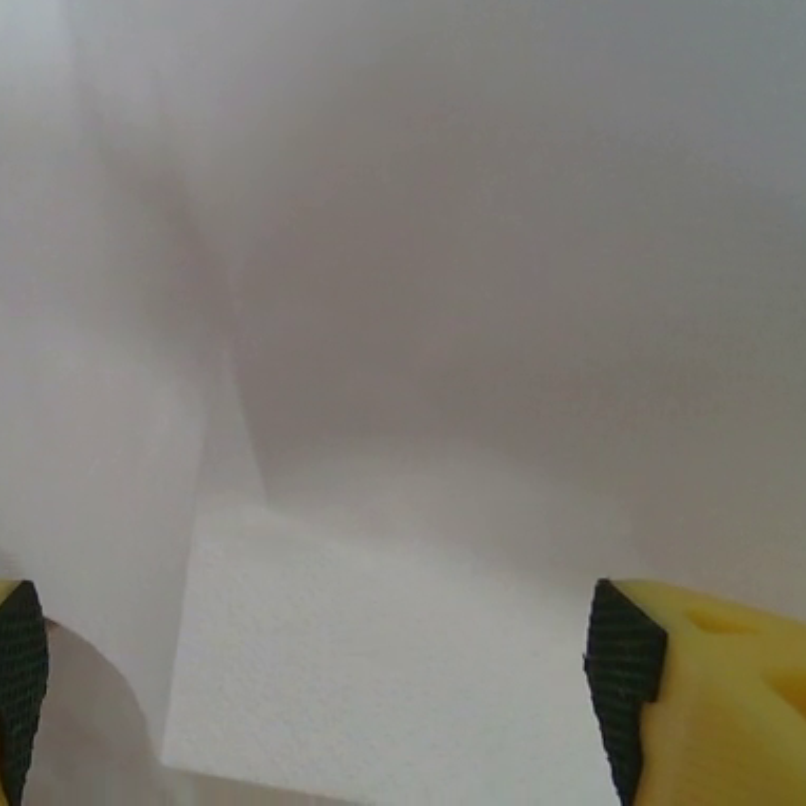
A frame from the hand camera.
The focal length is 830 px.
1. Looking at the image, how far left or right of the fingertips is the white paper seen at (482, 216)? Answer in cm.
right 4.0 cm
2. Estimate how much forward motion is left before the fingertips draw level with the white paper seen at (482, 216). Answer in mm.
117 mm
